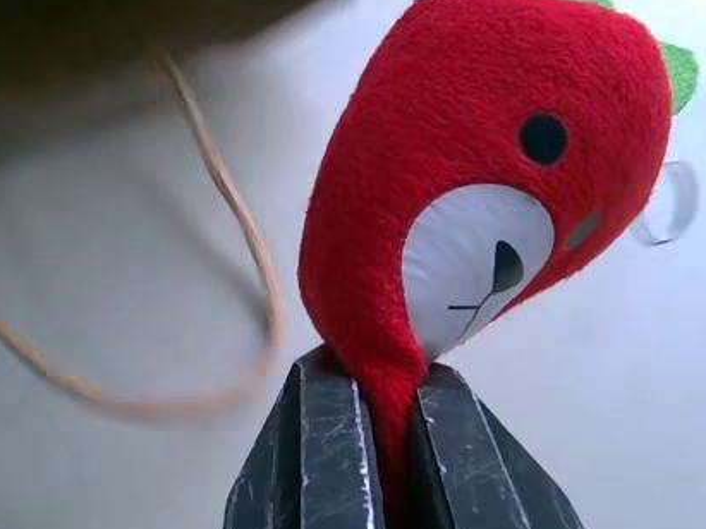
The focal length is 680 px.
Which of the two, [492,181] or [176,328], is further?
[176,328]

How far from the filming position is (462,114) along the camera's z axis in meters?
0.081

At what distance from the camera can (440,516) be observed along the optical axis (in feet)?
0.204

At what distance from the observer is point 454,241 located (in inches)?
3.22

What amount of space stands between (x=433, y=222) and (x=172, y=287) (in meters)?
0.133

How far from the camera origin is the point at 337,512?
0.060 metres

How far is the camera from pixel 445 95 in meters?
0.081

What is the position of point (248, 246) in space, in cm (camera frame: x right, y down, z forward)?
(-3.2, -0.5, 20.8)

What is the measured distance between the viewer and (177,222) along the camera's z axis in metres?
0.207

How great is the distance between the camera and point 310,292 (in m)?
0.084

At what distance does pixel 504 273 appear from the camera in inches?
3.35

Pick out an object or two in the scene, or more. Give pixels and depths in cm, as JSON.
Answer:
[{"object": "red plush toy", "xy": [485, 174], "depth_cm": 8.1}]

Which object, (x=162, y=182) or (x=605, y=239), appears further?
(x=162, y=182)

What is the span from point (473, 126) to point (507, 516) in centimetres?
4.3

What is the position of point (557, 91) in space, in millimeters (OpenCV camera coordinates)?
(24, -20, 82)
